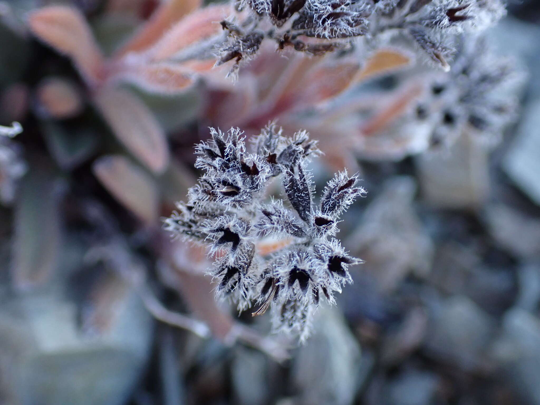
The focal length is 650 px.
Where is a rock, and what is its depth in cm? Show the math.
Pixel: (392, 236)
Opposite edges: (390, 290), (395, 177)
Span in pixels = sqrt((395 - 390)^2 + (290 - 177)^2) = 113 px
Actual span ≈ 1.8 cm
Distance = focal length * actual span / span in pixels = 650 * 1.8 / 113 = 10.4 cm
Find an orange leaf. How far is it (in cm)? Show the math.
Pixel: (134, 126)
Opposite edges: (103, 88), (165, 167)
Span in pixels = sqrt((165 - 103)^2 + (167 - 88)^2) = 100 px
Actual span ≈ 1.1 cm
Distance = focal length * actual span / span in pixels = 650 * 1.1 / 100 = 7.2 cm
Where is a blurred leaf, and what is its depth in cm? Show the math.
Pixel: (37, 228)
Opposite edges: (29, 289), (42, 164)
Span in pixels = sqrt((42 - 29)^2 + (289 - 164)^2) = 126 px
Actual span ≈ 1.5 cm
Distance = focal length * actual span / span in pixels = 650 * 1.5 / 126 = 7.7 cm
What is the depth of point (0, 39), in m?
0.079
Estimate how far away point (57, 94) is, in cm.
7.6
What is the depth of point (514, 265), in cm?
10.6
